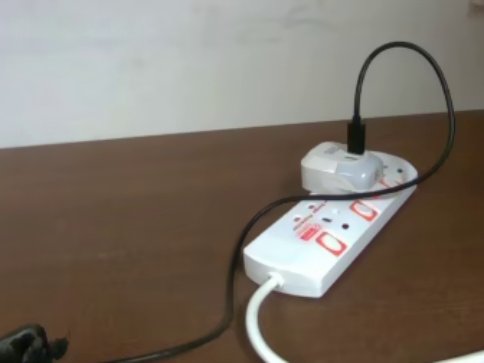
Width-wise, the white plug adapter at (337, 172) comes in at 4.1 cm.
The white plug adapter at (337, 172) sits 39.3 cm from the camera.
